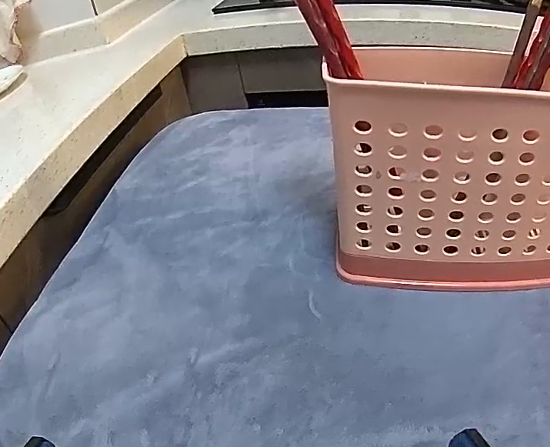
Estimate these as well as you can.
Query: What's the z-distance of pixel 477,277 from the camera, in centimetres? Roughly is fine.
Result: 30 centimetres
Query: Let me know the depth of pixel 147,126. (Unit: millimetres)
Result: 614 millimetres
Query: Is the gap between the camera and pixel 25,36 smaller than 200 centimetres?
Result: yes
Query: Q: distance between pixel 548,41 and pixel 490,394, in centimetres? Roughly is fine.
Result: 21 centimetres
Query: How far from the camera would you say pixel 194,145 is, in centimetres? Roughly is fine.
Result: 50 centimetres
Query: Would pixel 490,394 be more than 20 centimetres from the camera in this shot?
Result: yes
